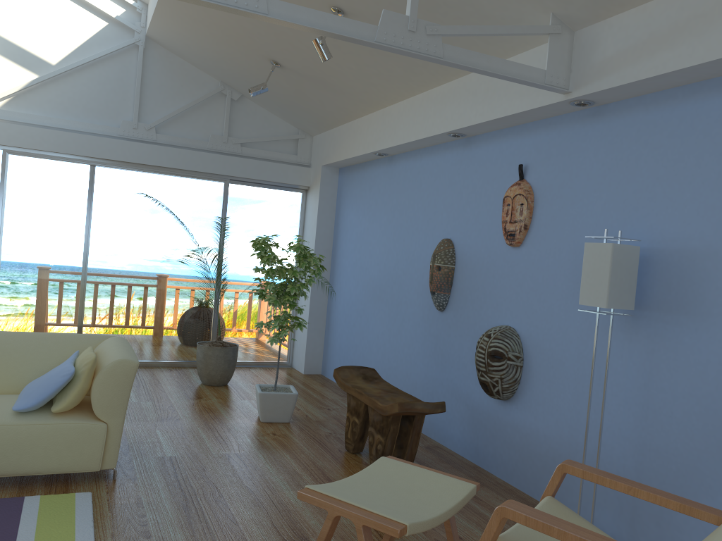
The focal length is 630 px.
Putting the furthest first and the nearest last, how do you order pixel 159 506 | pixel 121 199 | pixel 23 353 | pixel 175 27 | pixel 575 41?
pixel 121 199
pixel 175 27
pixel 23 353
pixel 575 41
pixel 159 506

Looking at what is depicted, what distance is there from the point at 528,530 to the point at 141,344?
5023mm

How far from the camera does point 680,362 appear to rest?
2.78 meters

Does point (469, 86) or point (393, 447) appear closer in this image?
point (393, 447)

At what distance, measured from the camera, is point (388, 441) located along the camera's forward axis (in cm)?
369

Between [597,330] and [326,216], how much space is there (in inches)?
158

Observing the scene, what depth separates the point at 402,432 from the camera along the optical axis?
3.83m

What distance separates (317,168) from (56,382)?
4004 mm

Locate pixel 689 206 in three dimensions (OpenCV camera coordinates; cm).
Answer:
(147, -28, 279)

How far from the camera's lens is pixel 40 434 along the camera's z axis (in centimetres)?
307

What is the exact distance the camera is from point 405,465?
104 inches

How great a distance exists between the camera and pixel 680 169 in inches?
112

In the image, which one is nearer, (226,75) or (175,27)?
(175,27)

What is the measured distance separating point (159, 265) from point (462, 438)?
360 cm

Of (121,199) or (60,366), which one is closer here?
(60,366)

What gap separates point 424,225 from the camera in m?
4.91

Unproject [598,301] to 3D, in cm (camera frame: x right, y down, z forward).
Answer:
(110, 15, 291)

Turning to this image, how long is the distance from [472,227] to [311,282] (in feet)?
4.20

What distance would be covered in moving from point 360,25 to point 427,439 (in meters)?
2.98

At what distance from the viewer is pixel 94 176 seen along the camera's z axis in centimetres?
598

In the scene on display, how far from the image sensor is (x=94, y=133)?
5938 millimetres

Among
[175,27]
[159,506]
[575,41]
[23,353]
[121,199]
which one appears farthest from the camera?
[121,199]

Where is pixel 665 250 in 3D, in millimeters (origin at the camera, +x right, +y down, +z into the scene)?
(1409, -93, 2888)
